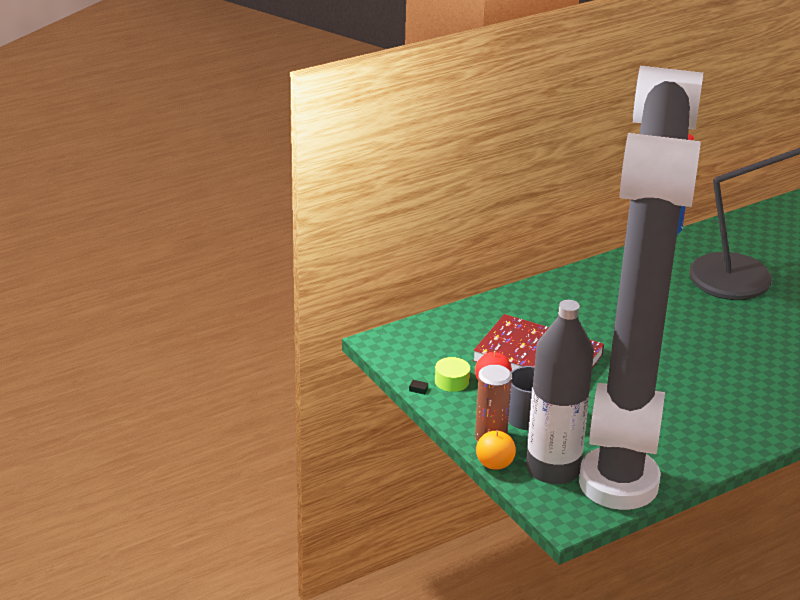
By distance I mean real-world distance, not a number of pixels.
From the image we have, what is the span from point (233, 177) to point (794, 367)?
2.46 m

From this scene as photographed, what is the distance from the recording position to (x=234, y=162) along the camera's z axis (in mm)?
4959

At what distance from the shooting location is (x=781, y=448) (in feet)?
8.53

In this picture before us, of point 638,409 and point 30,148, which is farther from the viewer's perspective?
point 30,148

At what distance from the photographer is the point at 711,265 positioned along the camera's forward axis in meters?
3.04

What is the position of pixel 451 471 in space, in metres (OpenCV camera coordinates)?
(0.111, 0.368, 3.401)

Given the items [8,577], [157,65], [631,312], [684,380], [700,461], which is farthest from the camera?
[157,65]

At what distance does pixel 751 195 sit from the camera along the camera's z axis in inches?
137.68

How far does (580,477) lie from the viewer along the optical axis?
8.194 feet

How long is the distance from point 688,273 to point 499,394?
2.261ft

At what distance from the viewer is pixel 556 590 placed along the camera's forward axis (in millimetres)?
3391

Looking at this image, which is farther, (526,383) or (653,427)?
(526,383)

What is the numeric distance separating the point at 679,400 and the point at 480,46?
731 millimetres

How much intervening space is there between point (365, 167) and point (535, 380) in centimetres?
61.8

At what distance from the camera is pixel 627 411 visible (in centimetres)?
239.3

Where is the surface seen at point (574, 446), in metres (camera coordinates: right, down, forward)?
(0.273, 0.229, 2.478)

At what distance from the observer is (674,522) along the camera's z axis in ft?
11.76
